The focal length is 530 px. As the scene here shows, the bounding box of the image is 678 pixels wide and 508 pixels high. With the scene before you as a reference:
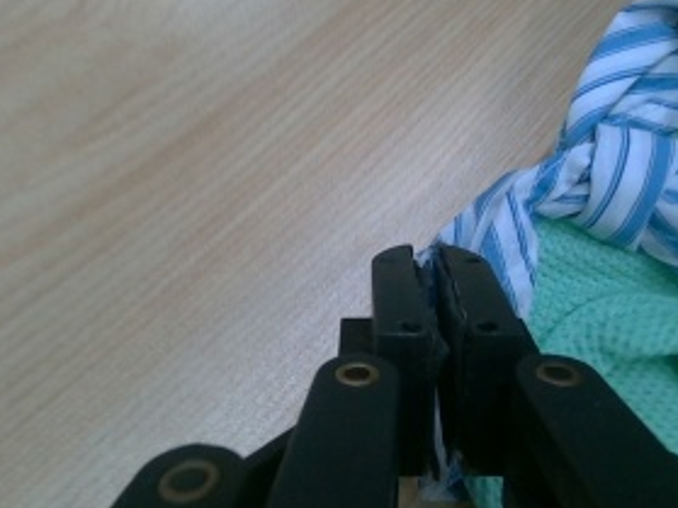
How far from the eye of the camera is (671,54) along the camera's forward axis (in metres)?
0.116

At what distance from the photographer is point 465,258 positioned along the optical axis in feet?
0.299

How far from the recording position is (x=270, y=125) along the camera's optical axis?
146mm

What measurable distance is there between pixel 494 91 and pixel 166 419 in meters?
0.121

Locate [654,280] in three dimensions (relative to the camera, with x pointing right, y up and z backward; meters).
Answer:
(0.065, -0.005, -0.104)

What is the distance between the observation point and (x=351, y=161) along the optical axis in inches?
5.58

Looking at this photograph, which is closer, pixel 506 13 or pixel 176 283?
pixel 176 283

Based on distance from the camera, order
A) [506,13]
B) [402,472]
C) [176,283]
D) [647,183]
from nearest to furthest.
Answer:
[402,472] → [647,183] → [176,283] → [506,13]

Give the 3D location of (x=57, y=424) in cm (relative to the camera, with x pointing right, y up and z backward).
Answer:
(-6.3, -3.8, -12.0)

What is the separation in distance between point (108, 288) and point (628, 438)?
116mm

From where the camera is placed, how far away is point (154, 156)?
0.143 meters

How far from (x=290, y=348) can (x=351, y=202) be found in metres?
0.040

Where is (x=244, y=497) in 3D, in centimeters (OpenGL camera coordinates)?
(-1.0, -2.6, -5.7)

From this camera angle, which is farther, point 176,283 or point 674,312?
point 176,283

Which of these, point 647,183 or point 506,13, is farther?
point 506,13

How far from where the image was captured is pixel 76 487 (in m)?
0.116

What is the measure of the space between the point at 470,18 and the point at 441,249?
9.6 centimetres

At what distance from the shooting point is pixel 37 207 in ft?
0.453

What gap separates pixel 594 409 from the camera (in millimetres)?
60

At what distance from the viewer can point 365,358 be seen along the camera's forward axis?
0.075 meters

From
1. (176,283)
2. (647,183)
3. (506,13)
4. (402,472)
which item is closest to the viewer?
(402,472)

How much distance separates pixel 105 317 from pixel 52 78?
7.2 centimetres

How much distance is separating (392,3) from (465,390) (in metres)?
0.128
